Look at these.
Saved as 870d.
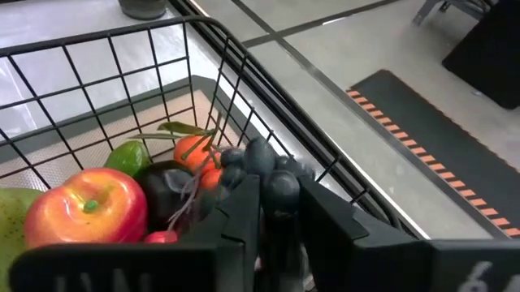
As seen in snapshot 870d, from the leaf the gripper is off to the right.
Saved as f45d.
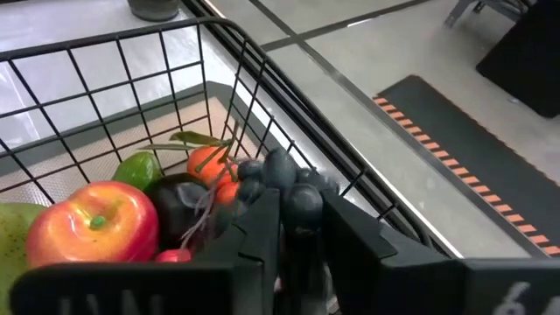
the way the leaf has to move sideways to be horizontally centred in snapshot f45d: right.
